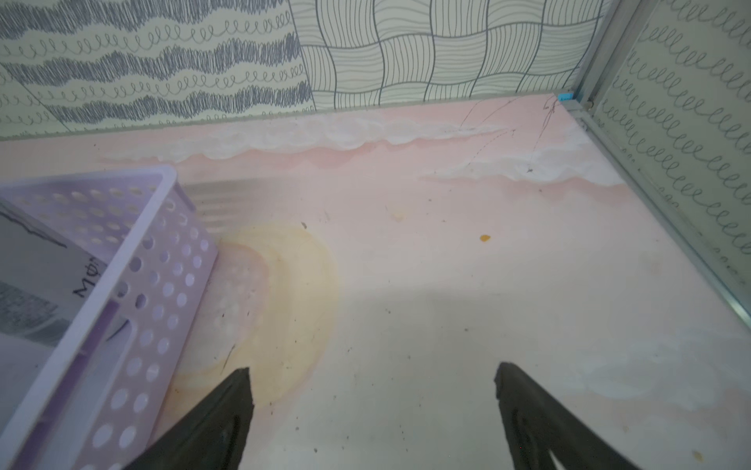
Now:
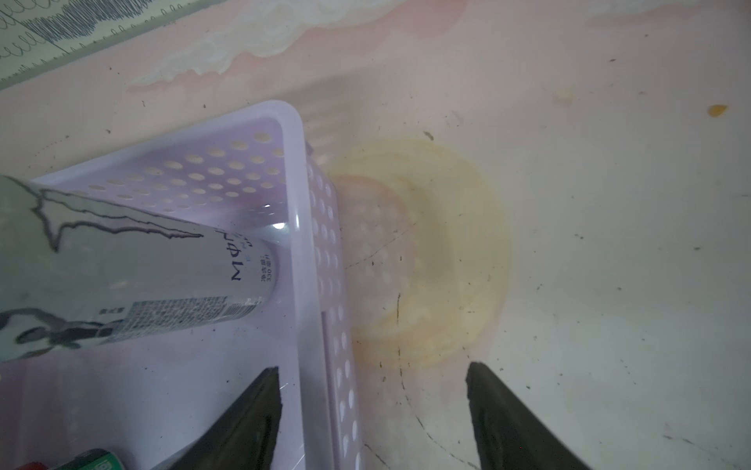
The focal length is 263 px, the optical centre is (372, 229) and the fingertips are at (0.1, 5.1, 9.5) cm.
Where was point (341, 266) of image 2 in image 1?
[190, 310]
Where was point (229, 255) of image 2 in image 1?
[84, 272]
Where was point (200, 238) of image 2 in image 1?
[61, 247]
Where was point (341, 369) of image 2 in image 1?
[127, 394]
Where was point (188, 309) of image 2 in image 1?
[8, 298]
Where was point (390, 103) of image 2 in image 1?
[286, 201]
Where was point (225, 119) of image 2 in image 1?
[128, 170]
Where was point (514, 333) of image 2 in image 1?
[318, 392]
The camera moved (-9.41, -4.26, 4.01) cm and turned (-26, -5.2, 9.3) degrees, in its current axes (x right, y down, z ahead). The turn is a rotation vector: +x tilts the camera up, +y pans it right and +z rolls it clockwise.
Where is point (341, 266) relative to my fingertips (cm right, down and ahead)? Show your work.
Match in image 1: (190, 310)
Lens distortion: small
With the camera's turn undone = (190, 310) rotated by (26, 5.2, -9.3) degrees = (236, 211)
Parallax in x = 236 - 341 = -105 px
Pixels from centre = 236 - 372 = -136 px
Depth = (focal length · move right - pixels from centre · move ahead) / parallax = (263 · (-9.41) - (-136) · 4.01) / (-105) = (-2474.83 - (-545.36)) / (-105) = -1929.47 / (-105) = 18.4 cm
Right of the camera ≈ -2.1 cm
Down from the camera ≈ 2.4 cm
Offset = (right, down, depth) - fingertips = (-2.1, 2.4, 18.4) - (0.1, 5.1, 9.5) = (-2.2, -2.7, 8.9) cm
Between the fingers? no
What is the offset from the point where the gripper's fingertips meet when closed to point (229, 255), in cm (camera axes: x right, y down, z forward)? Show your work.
Match in image 1: (84, 272)
Lens distortion: small
With the camera's turn undone = (84, 272) rotated by (26, 5.2, -9.3) degrees = (134, 193)
Parallax in x = 134 - 229 = -95 px
Pixels from centre = 134 - 372 = -238 px
Depth = (focal length · move right - pixels from centre · move ahead) / parallax = (263 · (-9.41) - (-238) · 4.01) / (-95) = (-2474.83 - (-954.38)) / (-95) = -1520.45 / (-95) = 16.0 cm
Right of the camera = (x - centre x) · depth / focal length = (229 - 372) · 16.0 / 263 = -8.7 cm
Down from the camera = (y - centre y) · depth / focal length = (255 - 229) · 16.0 / 263 = 1.6 cm
Offset = (right, down, depth) - fingertips = (-8.7, 1.6, 16.0) - (0.1, 5.1, 9.5) = (-8.8, -3.5, 6.5) cm
Between the fingers? no
